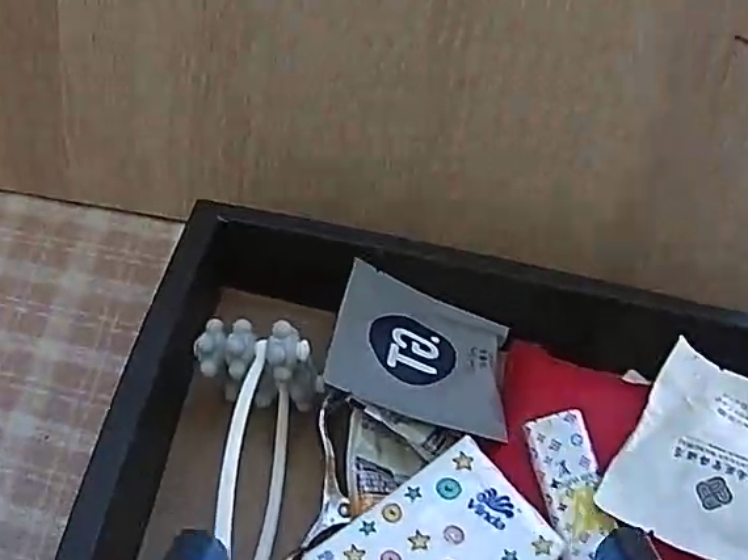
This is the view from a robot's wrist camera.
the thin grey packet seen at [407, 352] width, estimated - 2.7 inches
